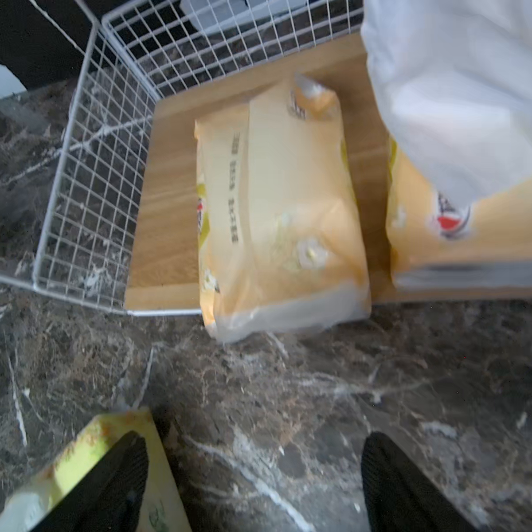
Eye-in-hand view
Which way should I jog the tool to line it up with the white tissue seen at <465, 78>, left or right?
right
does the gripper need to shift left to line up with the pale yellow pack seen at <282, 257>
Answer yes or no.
No.
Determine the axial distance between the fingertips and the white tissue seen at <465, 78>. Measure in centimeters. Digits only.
7
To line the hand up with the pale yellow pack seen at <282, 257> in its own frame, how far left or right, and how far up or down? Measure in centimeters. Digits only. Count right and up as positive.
(1, 3)
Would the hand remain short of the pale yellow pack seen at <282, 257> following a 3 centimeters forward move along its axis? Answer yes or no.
Yes.
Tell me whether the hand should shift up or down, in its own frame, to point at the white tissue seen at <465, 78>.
up
